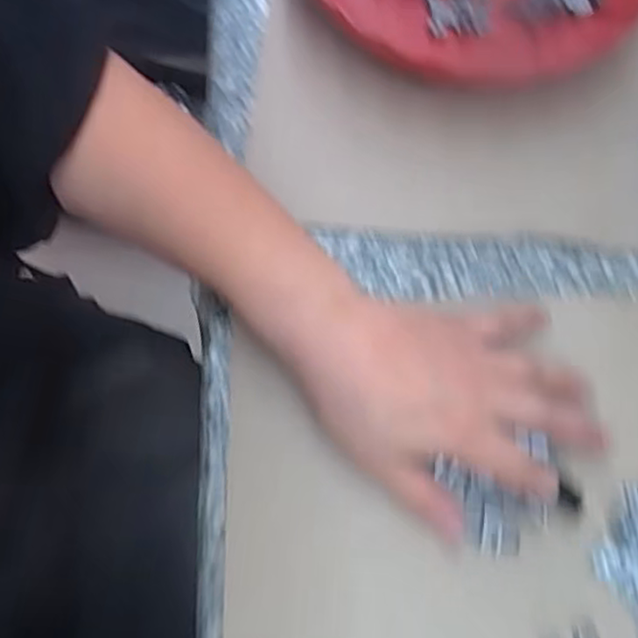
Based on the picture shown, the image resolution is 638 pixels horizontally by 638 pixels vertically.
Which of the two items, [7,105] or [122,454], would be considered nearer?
[7,105]

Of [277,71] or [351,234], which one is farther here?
[277,71]

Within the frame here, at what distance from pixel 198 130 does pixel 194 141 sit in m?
0.010

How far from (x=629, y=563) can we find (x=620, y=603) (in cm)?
1.8

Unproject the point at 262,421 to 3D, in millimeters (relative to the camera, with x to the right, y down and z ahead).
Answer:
(-28, 50, 344)

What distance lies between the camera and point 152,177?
0.302 meters

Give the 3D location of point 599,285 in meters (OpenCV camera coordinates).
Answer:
(0.166, -0.020, 0.365)

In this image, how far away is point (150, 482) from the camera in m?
0.417

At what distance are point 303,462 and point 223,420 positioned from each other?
1.83 inches

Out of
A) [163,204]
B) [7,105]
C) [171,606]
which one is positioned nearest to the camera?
[7,105]

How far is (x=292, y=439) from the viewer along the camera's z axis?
1.125 feet

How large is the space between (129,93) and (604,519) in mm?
315

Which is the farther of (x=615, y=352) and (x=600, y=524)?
(x=615, y=352)

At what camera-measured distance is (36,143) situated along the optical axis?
0.961ft

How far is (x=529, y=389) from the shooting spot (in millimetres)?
310

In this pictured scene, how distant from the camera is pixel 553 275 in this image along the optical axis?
365mm

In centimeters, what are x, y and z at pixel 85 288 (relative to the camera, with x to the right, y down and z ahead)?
(-17.7, -2.7, 50.2)

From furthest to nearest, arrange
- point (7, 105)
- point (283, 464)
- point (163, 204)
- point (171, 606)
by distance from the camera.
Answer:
point (171, 606), point (283, 464), point (163, 204), point (7, 105)

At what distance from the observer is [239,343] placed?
0.340 metres

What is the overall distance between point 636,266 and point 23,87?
0.339m

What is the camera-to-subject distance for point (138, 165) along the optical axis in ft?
0.988

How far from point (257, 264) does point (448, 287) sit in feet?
0.405

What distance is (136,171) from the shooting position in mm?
302
